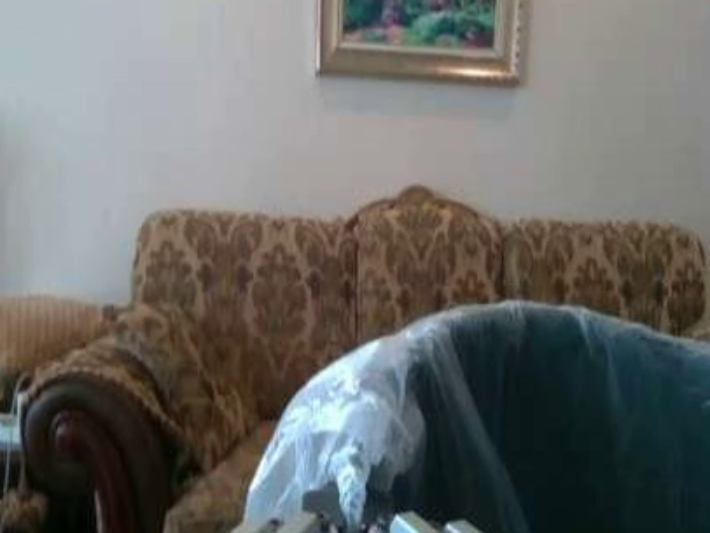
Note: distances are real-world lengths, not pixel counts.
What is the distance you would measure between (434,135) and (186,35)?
3.269 ft

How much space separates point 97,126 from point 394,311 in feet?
3.987

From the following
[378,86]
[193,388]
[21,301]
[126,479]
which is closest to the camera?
[126,479]

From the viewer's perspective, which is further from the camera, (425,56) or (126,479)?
(425,56)

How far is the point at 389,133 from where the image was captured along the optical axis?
7.469 ft

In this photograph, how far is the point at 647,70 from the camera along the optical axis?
2449 millimetres

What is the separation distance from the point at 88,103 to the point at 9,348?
829 mm

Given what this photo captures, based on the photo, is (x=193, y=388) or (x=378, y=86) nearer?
(x=193, y=388)

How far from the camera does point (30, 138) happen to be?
2.044m

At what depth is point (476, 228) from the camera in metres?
2.072

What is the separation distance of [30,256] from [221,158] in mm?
763

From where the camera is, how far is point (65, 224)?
81.39 inches

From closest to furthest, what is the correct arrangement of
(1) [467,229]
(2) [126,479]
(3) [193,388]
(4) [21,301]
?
(2) [126,479] < (3) [193,388] < (4) [21,301] < (1) [467,229]

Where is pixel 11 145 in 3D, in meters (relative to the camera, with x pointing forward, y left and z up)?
(2.033, 1.271, 0.336)

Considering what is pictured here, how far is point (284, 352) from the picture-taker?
6.099ft

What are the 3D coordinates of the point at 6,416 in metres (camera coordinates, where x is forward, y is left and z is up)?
(1.360, 0.884, -0.283)

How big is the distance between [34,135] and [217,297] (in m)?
0.881

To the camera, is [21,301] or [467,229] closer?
[21,301]

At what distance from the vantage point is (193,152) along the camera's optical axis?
7.042ft

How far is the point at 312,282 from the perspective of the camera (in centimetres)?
191.8

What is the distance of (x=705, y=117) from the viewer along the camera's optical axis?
8.183 ft

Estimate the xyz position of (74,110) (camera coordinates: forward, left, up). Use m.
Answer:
(2.069, 1.045, 0.435)

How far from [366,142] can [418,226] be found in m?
0.387
